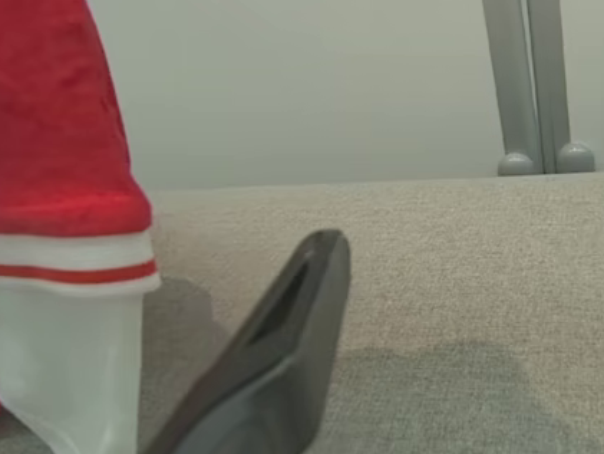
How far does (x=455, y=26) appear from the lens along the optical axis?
0.619 m

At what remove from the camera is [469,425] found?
24.4 cm

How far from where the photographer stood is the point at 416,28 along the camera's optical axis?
0.634 metres

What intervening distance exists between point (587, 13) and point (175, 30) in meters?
0.400

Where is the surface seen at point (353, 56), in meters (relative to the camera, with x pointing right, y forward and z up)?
(0.050, 0.674, 0.163)

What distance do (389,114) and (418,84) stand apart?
0.148 ft

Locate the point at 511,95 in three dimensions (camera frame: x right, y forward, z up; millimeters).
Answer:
(195, 639, 124)

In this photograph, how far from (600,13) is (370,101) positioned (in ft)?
0.763

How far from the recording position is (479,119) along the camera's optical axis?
0.655 m

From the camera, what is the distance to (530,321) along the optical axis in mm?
280

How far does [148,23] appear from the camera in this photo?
743mm

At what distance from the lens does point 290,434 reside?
8.8cm

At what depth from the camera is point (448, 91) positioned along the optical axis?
2.141 ft

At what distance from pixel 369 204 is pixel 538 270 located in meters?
0.120

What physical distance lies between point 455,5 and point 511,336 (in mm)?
415

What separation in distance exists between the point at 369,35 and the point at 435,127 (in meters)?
0.107

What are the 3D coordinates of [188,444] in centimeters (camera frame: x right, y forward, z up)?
(-1.1, 7.8, -2.2)

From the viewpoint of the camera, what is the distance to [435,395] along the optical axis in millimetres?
262
